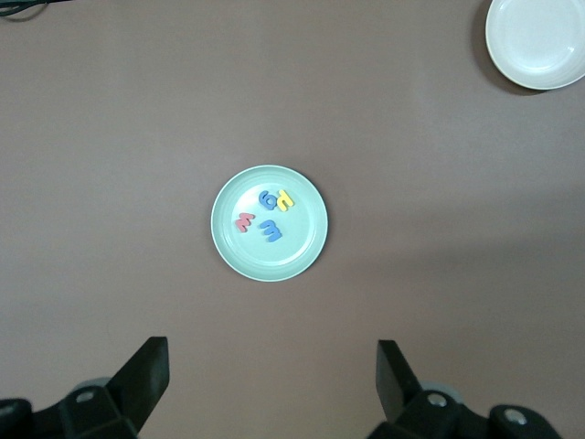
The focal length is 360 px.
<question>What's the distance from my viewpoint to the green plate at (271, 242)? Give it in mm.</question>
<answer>about 626 millimetres</answer>
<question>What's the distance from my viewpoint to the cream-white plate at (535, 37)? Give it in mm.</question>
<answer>about 577 millimetres</answer>
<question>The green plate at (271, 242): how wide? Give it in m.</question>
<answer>about 0.199 metres</answer>
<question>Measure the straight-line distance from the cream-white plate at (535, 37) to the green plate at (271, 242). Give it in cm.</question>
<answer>about 55.5 centimetres</answer>
